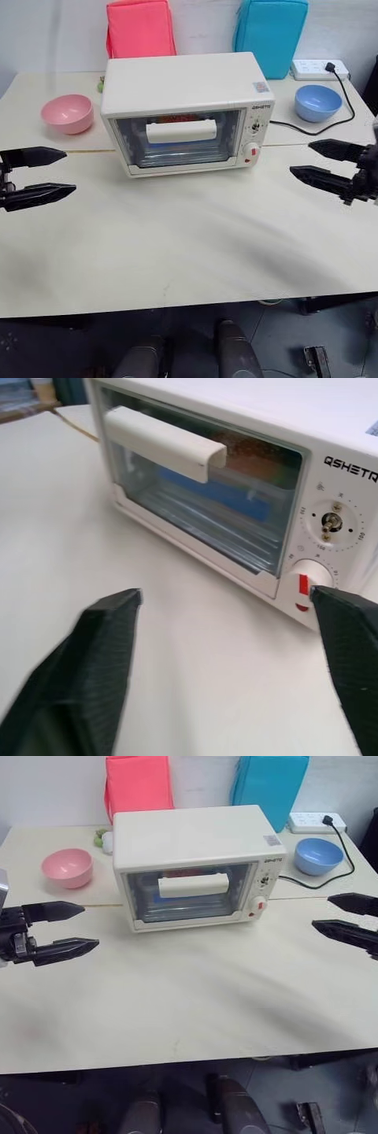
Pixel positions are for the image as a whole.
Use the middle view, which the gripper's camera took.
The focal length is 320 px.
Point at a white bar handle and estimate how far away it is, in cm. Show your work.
Position in the image: (165, 444)
Opposite edges: (155, 462), (170, 425)
Size in pixels = √((170 - 155)² + (462 - 425)²) = 40 px
Actual size ≈ 3.1 cm
Depth = focal length × actual size / size in pixels = 320 × 3.1 / 40 = 24.8 cm
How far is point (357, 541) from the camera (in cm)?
21.4
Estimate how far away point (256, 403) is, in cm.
23.4
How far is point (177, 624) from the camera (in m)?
0.320
